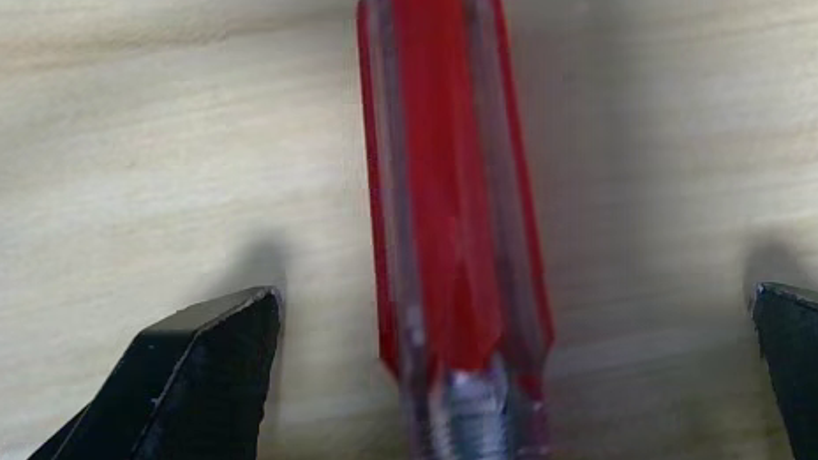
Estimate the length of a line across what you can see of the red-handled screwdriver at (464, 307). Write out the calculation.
True span: about 2.3 cm
Endpoints: (380, 316), (545, 300)
Apparent span = sqrt((545 - 380)^2 + (316 - 300)^2) = 166 px
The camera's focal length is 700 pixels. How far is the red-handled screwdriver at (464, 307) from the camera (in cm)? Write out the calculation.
Distance = focal length * true span / apparent span = 700 * 2.3 / 166 = 9.7 cm
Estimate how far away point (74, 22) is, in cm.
12.6
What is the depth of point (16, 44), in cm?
12.6
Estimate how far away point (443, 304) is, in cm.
9.0
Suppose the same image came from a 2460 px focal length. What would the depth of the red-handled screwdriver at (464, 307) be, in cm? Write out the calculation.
Distance = focal length * true span / apparent span = 2460 * 2.3 / 166 = 34.1 cm
